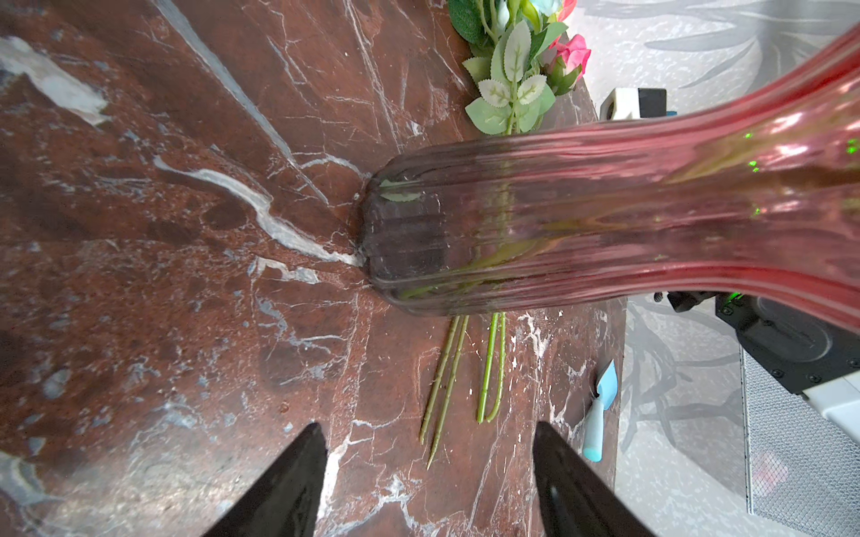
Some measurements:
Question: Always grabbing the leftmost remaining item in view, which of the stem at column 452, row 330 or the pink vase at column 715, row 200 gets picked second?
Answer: the pink vase

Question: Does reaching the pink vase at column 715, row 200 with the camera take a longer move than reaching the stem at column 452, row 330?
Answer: no

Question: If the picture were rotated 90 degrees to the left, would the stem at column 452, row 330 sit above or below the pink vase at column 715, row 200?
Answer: below

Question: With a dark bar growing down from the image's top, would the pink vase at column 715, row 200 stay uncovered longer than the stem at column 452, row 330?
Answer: no

